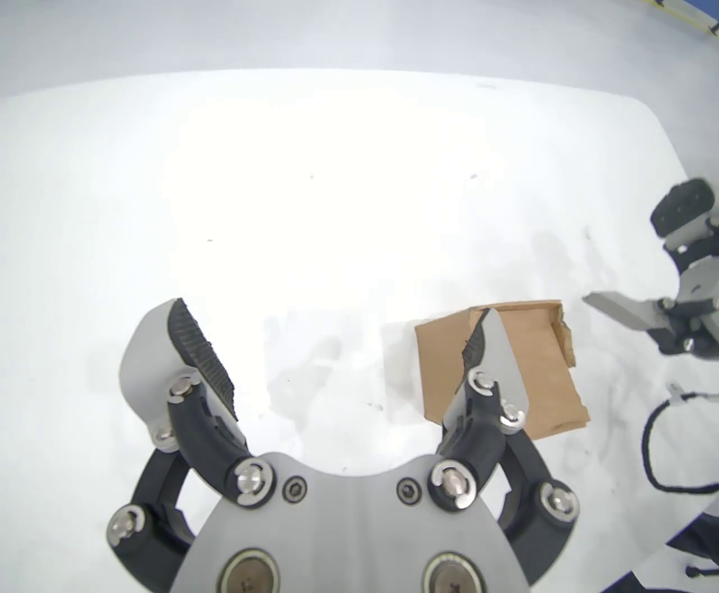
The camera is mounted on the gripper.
Q1. The surface at (536, 256) and the surface at (207, 144): distance, in cm? Leave out the unit.
A1. 35.1

Q2. Quick one: depth of the surface at (477, 71), in cm? Leave out the unit.
A2. 34.2

Q3. What depth does the camera see the surface at (426, 480) at, in cm? Leave out the unit.
A3. 5.8

